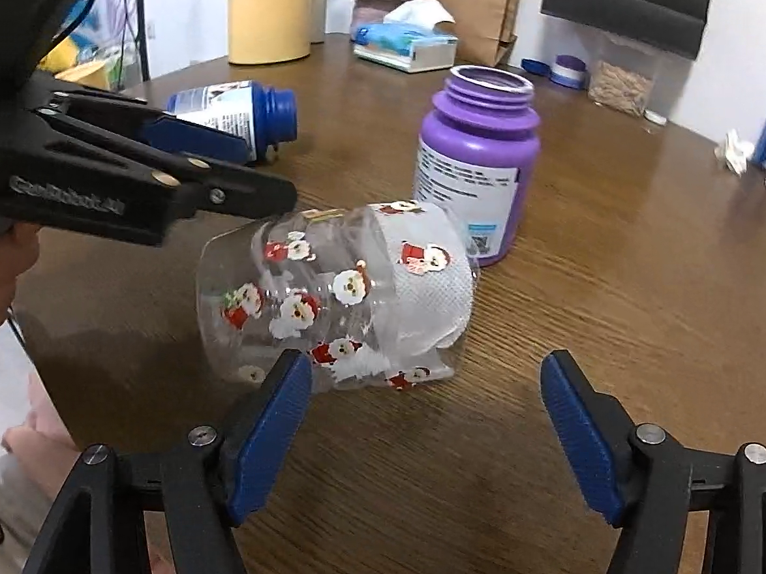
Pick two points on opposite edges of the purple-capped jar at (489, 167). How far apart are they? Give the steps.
Physical size ≈ 5.8 cm
Edge pixels: (419, 147), (530, 179)
Size in pixels = √((530 - 419)² + (179 - 147)²) = 116 px
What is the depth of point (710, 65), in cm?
51.4
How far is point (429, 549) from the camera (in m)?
0.107
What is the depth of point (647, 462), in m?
0.062
